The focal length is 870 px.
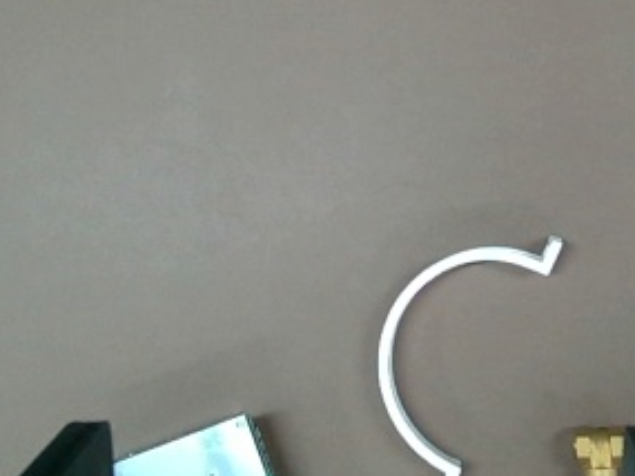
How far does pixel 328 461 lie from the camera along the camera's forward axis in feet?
2.135

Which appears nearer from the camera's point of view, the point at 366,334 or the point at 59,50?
the point at 366,334

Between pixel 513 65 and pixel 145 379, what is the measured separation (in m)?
0.360

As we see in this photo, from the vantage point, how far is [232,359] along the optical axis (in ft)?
2.177

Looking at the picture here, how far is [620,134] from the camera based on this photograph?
60.8cm

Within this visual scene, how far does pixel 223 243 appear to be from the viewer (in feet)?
2.181

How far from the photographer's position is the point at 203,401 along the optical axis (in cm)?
66.8

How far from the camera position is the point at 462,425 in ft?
2.072

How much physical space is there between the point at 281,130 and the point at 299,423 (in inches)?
8.55

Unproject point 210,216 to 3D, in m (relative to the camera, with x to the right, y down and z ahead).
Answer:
(-0.079, -0.017, 0.667)

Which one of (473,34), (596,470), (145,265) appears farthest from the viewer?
(145,265)

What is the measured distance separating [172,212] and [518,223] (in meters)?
0.259

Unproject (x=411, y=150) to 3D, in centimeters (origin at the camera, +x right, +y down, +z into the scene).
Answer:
(7.0, -6.6, 63.7)

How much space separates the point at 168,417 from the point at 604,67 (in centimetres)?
41.5

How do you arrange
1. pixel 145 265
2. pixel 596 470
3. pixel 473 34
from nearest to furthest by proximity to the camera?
1. pixel 596 470
2. pixel 473 34
3. pixel 145 265

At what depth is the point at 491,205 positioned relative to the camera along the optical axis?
2.055 feet

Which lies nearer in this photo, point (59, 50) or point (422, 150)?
point (422, 150)

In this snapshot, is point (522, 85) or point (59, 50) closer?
point (522, 85)

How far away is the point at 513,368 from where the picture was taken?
624mm

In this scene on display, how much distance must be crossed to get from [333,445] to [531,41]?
332 mm

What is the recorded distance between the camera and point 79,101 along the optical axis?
686 millimetres

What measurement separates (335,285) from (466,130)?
151 millimetres

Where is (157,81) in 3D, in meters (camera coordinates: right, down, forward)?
(-0.122, -0.122, 0.674)
